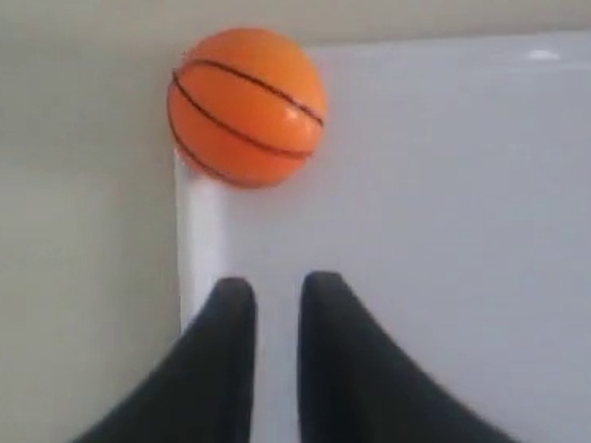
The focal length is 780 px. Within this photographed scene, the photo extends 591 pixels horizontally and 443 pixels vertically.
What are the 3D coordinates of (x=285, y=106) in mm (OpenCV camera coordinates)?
(-3, -40, 271)

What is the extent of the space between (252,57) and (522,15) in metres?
0.139

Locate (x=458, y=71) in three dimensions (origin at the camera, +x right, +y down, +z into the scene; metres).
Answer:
(0.070, -0.065, 0.334)

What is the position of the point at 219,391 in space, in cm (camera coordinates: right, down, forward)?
(-0.8, 1.8, 8.3)

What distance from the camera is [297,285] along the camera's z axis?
0.314m

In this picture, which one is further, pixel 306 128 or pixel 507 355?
pixel 507 355

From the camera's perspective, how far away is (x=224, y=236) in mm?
316

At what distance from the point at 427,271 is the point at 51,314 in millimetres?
149

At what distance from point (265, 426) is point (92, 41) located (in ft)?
0.570

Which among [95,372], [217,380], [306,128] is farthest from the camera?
[95,372]

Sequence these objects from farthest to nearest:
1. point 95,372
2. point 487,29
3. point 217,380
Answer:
point 487,29 > point 95,372 > point 217,380

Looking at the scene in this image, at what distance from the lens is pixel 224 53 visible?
0.270m

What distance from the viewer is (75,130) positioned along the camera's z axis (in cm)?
32.1

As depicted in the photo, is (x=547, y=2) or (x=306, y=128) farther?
(x=547, y=2)

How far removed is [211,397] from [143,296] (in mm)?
235

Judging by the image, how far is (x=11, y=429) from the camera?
299 millimetres

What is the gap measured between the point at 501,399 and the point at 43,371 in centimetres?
17.6

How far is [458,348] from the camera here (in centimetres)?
31.3

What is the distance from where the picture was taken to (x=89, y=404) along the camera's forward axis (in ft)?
0.992

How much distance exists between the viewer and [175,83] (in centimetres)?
27.5

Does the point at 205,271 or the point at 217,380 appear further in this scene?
the point at 205,271

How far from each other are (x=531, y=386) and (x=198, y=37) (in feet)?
0.644

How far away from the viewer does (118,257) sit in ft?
1.025
